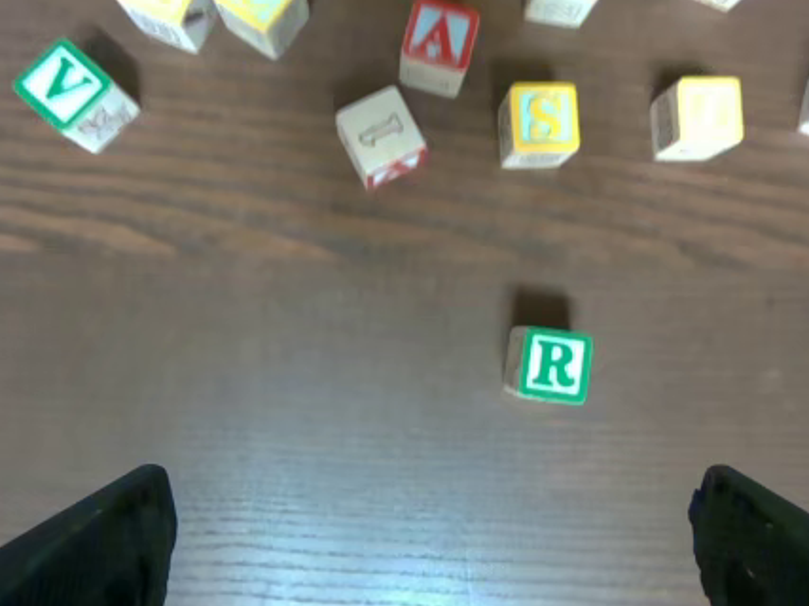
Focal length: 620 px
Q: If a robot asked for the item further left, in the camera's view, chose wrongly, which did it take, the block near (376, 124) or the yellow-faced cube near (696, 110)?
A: the yellow-faced cube
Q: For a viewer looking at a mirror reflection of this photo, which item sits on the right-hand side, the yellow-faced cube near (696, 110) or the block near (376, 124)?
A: the block
